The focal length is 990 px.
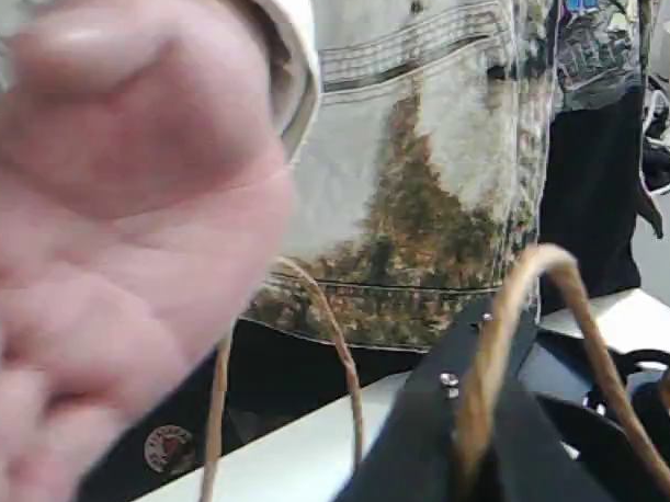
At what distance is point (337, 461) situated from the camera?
0.629 meters

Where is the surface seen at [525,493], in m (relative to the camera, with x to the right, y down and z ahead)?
(0.017, 0.022, 0.089)

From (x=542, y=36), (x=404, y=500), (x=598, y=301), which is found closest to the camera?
(x=404, y=500)

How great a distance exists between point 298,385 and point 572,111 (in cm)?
27.1

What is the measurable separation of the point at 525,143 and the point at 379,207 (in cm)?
9.9

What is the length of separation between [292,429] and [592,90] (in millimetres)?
294

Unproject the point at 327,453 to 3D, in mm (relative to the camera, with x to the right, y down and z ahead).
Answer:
(-4, 128, 634)

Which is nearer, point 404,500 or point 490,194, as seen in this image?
point 404,500

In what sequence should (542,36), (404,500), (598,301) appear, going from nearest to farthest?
(404,500), (542,36), (598,301)

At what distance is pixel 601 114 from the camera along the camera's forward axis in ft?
2.142

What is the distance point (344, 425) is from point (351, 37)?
0.258 m

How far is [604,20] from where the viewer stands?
0.595 meters

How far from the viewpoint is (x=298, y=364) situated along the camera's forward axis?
2.318ft

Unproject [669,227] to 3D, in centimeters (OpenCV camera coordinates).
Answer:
(48.2, -3.3, 138.5)

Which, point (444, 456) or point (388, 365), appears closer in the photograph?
point (444, 456)

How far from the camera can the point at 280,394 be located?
2.339ft

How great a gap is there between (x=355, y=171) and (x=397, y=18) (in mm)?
99

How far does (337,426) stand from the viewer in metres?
0.656

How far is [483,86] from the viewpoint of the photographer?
574mm

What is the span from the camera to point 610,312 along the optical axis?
0.781 metres

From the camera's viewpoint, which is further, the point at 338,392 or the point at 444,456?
the point at 338,392

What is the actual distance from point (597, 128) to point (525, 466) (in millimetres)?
595

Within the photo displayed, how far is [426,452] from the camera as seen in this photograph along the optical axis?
0.099 meters
